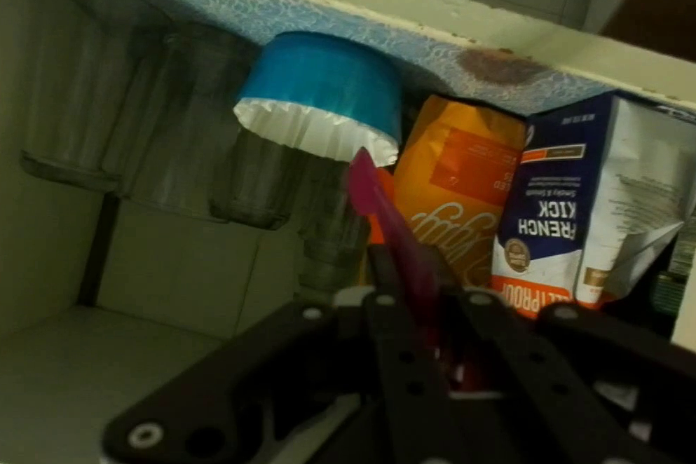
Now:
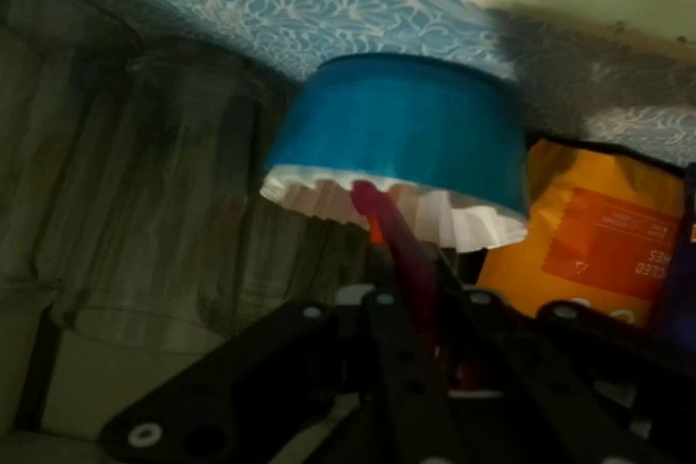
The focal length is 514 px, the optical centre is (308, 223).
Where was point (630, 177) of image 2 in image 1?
[487, 121]
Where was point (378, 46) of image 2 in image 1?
[310, 32]
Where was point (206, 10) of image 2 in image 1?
[210, 8]
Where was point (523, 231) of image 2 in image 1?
[397, 147]
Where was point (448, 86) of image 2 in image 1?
[351, 57]
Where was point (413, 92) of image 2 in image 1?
[329, 60]
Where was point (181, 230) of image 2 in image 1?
[195, 149]
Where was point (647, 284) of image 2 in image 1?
[500, 195]
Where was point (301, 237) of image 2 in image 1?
[279, 163]
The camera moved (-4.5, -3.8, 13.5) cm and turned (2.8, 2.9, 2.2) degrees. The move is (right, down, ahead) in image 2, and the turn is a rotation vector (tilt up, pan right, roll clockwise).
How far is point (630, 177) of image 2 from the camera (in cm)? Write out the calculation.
Match in image 1: (487, 121)
Lens distortion: small
Corrected for the turn = (487, 121) rotated by (-2.8, -2.9, -2.2) degrees = (453, 142)
Parallax in x = 453 − 630 = -177 px
Pixels from centre = 453 − 308 = 145 px
Depth = (focal length × move right − pixels from centre × move ahead) ÷ parallax = (514 × (-4.5) − 145 × 13.5) ÷ (-177) = (-2313 − 1957.5) ÷ (-177) = -4270.5 ÷ (-177) = 24.1 cm
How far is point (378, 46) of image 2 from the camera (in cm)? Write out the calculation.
Match in image 1: (310, 32)
Lens distortion: small
Corrected for the turn = (310, 32) rotated by (-2.8, -2.9, -2.2) degrees = (277, 60)
Parallax in x = 277 − 378 = -101 px
Pixels from centre = 277 − 308 = -31 px
Depth = (focal length × move right − pixels from centre × move ahead) ÷ parallax = (514 × (-4.5) − (-31) × 13.5) ÷ (-101) = (-2313 − (-418.5)) ÷ (-101) = -1894.5 ÷ (-101) = 18.8 cm
